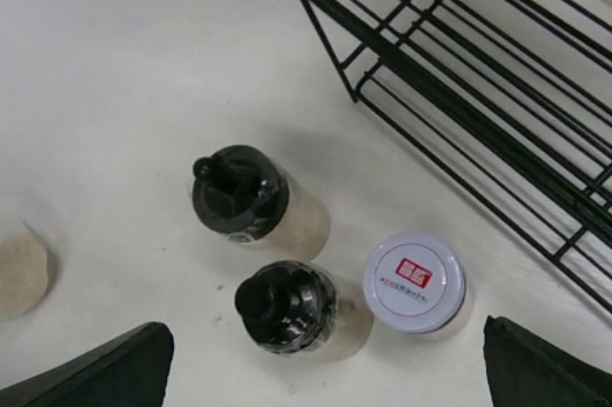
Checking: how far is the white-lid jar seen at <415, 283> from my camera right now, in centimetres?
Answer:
32.8
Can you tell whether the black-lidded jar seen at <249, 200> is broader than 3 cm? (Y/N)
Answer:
Y
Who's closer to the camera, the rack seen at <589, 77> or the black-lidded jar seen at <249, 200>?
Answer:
black-lidded jar
